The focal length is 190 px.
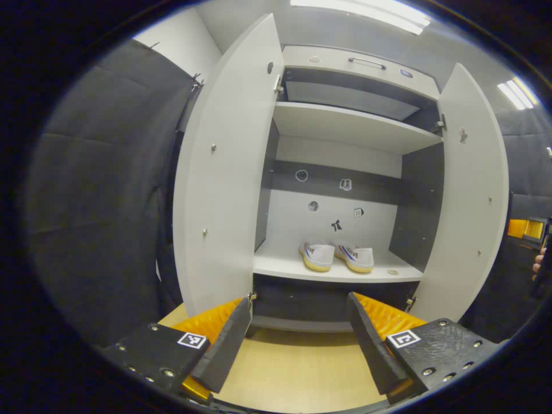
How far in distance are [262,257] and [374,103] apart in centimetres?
80.9

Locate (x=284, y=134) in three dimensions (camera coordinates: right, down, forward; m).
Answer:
(0.028, -0.314, 0.655)

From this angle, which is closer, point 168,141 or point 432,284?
point 432,284

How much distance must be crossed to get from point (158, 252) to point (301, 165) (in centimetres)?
97.4

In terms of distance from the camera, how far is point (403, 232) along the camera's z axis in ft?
1.808

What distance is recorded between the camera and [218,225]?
231 millimetres

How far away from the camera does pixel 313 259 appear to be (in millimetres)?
453

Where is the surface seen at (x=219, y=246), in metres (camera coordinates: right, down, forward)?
(-0.079, 0.062, 0.239)

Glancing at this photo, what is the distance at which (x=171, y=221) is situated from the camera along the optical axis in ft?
3.007

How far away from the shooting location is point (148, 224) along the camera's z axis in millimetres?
831

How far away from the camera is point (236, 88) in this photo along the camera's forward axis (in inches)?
7.51

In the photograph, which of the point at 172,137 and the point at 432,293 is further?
the point at 172,137

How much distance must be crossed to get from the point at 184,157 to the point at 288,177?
1.814ft

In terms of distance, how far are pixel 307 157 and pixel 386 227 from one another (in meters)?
0.450

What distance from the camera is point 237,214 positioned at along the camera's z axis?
0.997 ft

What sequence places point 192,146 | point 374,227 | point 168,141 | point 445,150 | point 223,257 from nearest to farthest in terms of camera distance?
1. point 192,146
2. point 223,257
3. point 445,150
4. point 374,227
5. point 168,141

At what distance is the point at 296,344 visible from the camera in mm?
502
